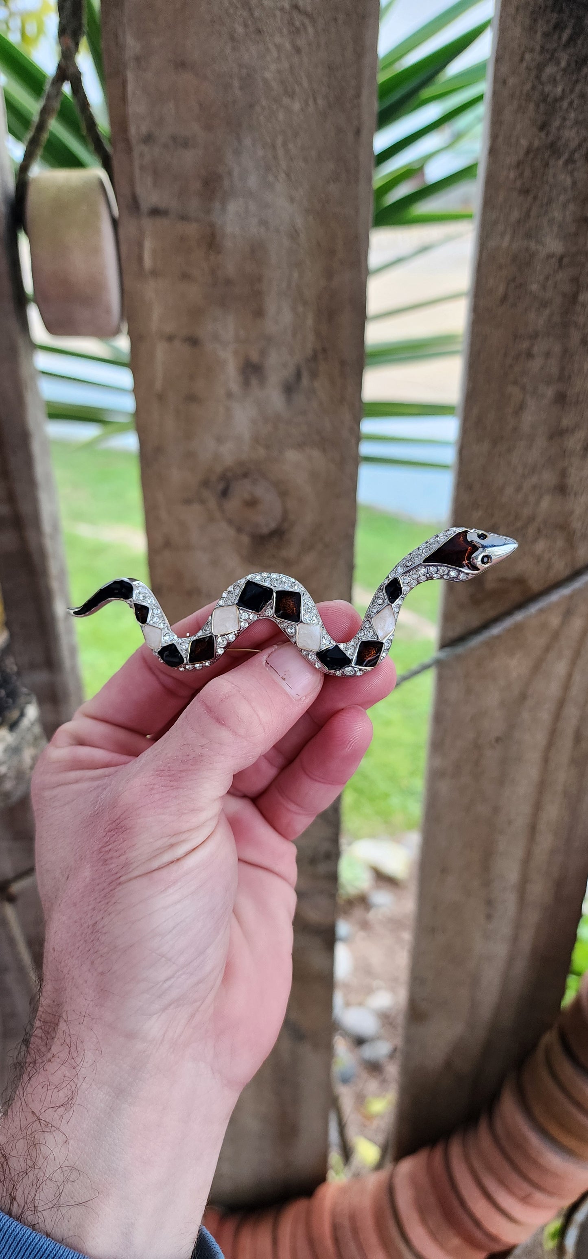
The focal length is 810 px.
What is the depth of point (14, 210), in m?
0.393
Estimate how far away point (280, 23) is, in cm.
33.5
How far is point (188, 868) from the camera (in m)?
0.360
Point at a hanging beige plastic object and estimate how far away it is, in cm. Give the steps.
Location: (75, 252)
Endpoints: (64, 170), (84, 335)
Size in pixels = √((84 - 64)² + (335 - 170)²) = 166 px
Actual size ≈ 7.5 cm
Distance = focal length × actual size / size in pixels = 810 × 7.5 / 166 = 36.6 cm
